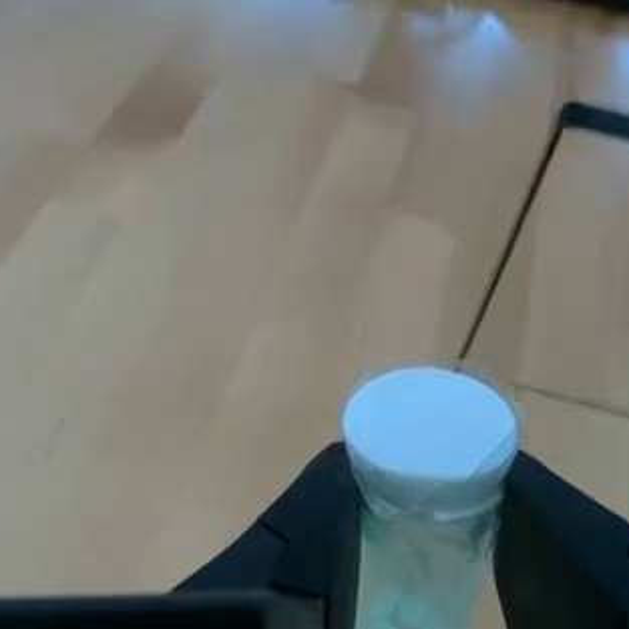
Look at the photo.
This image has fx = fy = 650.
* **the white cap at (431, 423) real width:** 0.024 meters
